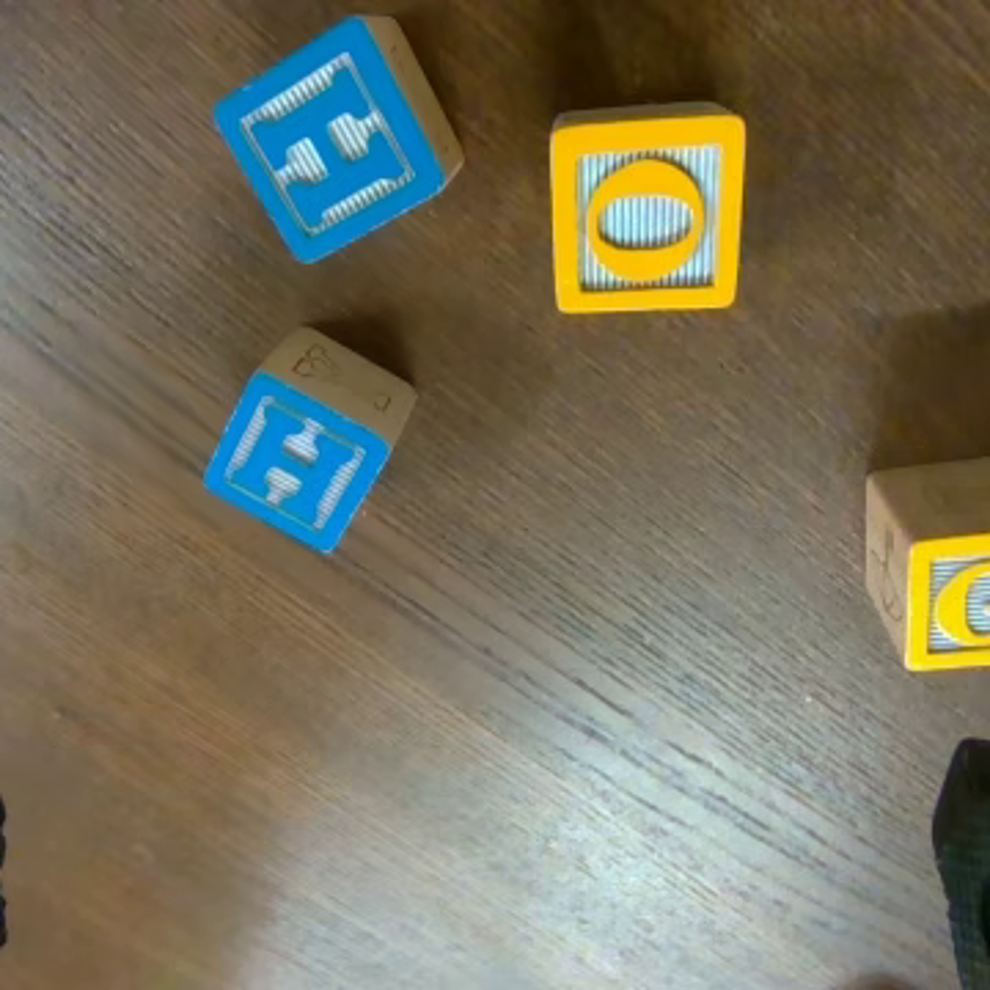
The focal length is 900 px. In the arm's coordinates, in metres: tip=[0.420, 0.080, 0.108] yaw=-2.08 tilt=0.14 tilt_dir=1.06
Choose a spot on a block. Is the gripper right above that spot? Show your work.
Block: pixel (974, 526)
Spot straight below the gripper: (511, 422)
Error right in the image ≈ 0.088 m
Error up in the image ≈ -0.005 m
Image right, in the arm's axes = (cos(yaw), sin(yaw)) = (cos(-2.08), sin(-2.08)) = (-0.487, -0.873)
Image up, in the arm's axes = (-sin(yaw), cos(yaw)) = (0.873, -0.487)
Move = error right × image right + error up × image up = 0.088 × (-0.487, -0.873) + (-0.005) × (0.873, -0.487) = (-0.047, -0.074) m
New position = tip + move = (0.420, 0.080) + (-0.047, -0.074) = (0.373, 0.006) m
Distance to move = √((-0.047)² + (-0.074)²) = 0.088 m
Lined up (within 0.02 m)? 0.088 ≥ 0.02, so no
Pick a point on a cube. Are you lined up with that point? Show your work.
Cube: pixel (644, 160)
Spot straight below the gripper: (511, 422)
Error right in the image ≈ 0.020 m
Error up in the image ≈ 0.058 m
Image right, in the arm's axes = (cos(yaw), sin(yaw)) = (cos(-2.08), sin(-2.08)) = (-0.487, -0.873)
Image up, in the arm's axes = (-sin(yaw), cos(yaw)) = (0.873, -0.487)
Move = error right × image right + error up × image up = 0.020 × (-0.487, -0.873) + 0.058 × (0.873, -0.487) = (0.041, -0.046) m
New position = tip + move = (0.420, 0.080) + (0.041, -0.046) = (0.461, 0.034) m
Distance to move = √(0.041² + (-0.046)²) = 0.062 m
Lined up (within 0.02 m)? 0.062 ≥ 0.02, so no
